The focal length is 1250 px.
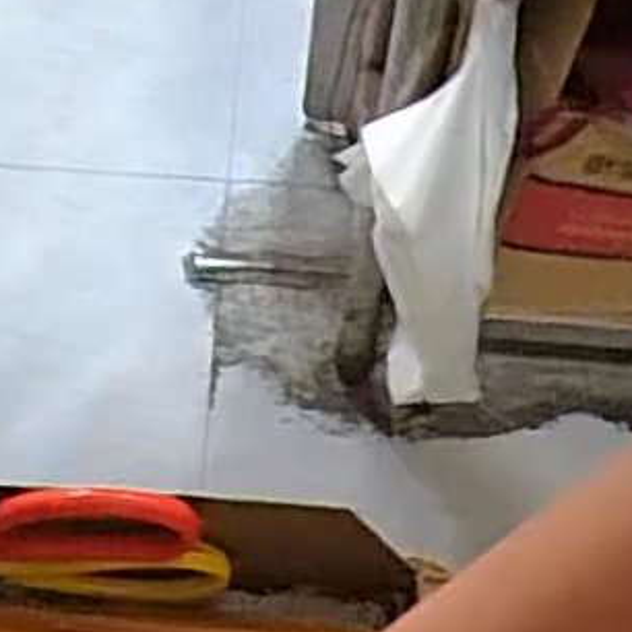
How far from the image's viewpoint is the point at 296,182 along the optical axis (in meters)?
1.594

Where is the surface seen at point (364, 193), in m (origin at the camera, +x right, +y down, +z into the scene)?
(0.041, -0.104, 1.101)

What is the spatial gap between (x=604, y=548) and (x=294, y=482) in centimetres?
106.1

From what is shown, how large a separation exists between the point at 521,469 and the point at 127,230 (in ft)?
1.815

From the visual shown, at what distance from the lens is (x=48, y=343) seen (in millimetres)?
1445

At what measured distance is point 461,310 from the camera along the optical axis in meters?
1.160

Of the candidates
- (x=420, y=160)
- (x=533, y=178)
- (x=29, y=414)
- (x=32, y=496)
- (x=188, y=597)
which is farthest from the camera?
(x=29, y=414)

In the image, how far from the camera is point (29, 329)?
144.8 centimetres

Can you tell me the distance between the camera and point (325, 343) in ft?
4.882

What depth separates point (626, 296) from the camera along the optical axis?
1321 mm

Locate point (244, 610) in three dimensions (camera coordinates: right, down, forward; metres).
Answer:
(-0.033, 0.136, 0.568)

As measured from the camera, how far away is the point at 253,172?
5.284 feet

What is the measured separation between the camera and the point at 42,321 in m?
1.458

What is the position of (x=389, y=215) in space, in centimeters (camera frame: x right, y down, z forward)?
(5.9, -8.0, 104.8)

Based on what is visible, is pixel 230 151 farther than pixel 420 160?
Yes

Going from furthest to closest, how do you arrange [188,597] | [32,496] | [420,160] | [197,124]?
[197,124]
[420,160]
[188,597]
[32,496]

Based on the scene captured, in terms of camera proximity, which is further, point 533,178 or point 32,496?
point 533,178

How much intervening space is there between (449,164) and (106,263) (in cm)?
60.3

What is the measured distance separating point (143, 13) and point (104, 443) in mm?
587

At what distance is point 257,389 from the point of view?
1459 mm

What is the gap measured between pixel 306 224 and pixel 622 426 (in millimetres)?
450

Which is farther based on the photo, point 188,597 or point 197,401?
point 197,401

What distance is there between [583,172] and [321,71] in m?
0.500
